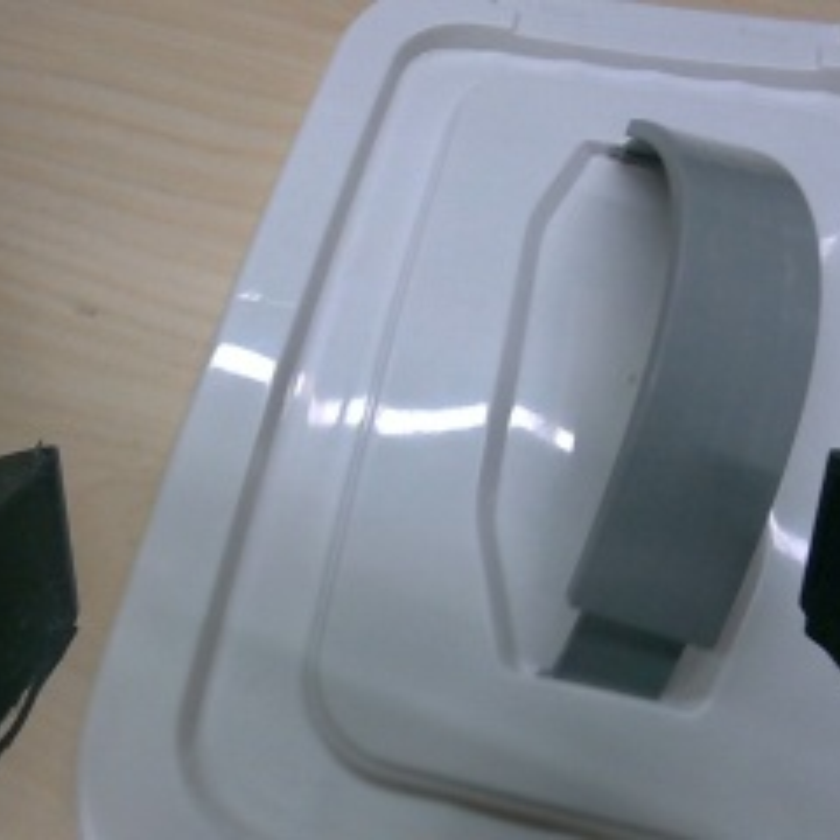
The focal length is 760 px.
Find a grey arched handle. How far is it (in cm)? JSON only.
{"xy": [719, 407], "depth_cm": 11.7}
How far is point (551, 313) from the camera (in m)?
0.174
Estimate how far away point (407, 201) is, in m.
0.191
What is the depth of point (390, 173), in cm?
19.5
